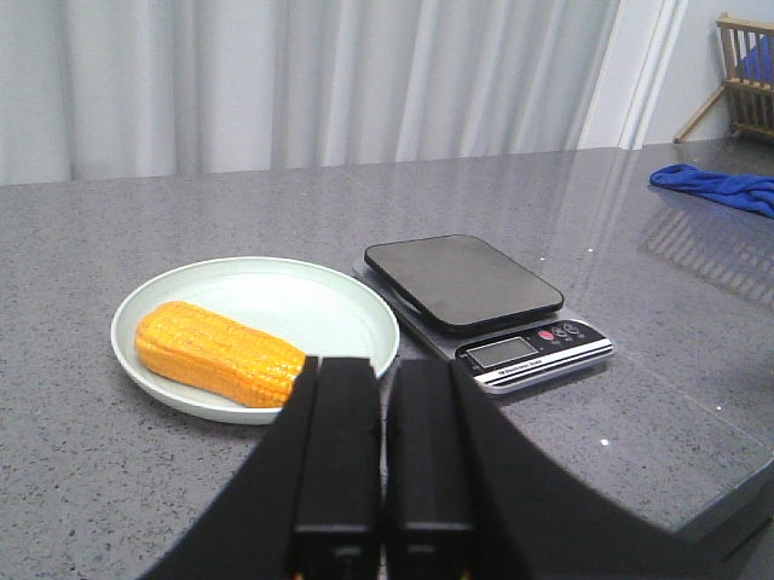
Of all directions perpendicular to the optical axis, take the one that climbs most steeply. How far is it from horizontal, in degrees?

61°.

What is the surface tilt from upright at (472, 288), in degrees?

87°.

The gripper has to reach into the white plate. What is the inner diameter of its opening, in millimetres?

191 mm.

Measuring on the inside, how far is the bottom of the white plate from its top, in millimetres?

25 mm.

